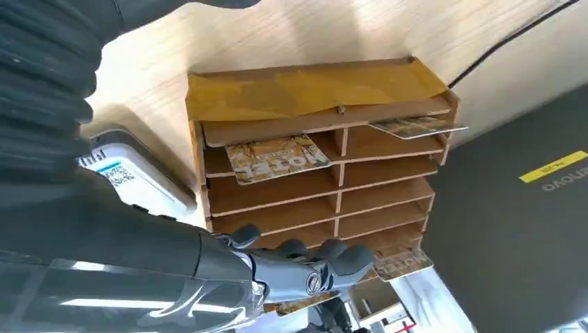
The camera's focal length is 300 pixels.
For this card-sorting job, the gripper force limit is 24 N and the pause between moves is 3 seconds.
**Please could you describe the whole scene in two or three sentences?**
A brown rack with two columns of slots stands on a light wood-look surface, with a few printed cards sticking out of some slots. A dark robotic hand and arm reach in from the left, near a white device with a QR code on it. On the right is a dark grey panel with a yellow label and partly visible Lenovo lettering.

**How far do you reckon pixel x=209, y=159 is from the card rack located at x=318, y=177 (cm)? Answer in a sentence.**
My estimate is 8.3 cm.

**what's the real distance pixel x=258, y=105 to pixel x=399, y=171
I need it in cm. Tell me briefly.**
Approximately 12.7 cm.

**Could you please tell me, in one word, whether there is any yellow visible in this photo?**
Yes

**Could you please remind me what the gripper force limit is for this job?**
It is 24 N.

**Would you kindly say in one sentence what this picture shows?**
A black robotic hand is in front of a brown compartmented rack holding a few flat printed cards on a light wood-look surface.

